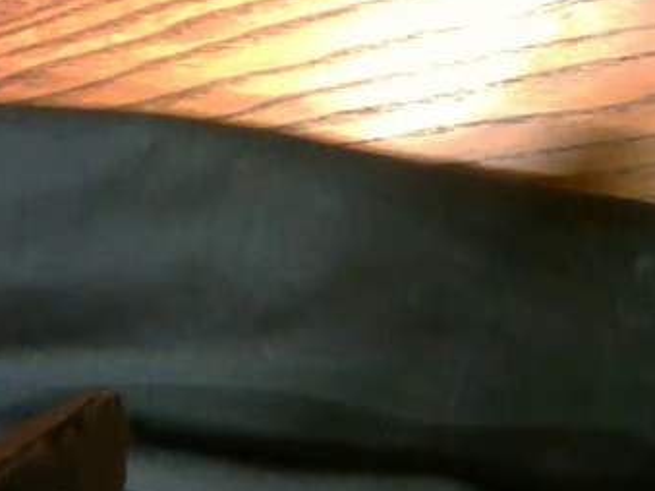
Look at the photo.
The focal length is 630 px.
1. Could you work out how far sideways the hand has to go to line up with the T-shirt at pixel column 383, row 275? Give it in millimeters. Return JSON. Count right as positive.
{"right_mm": -10}
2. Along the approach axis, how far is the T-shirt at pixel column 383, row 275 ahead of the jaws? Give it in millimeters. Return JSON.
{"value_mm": 86}
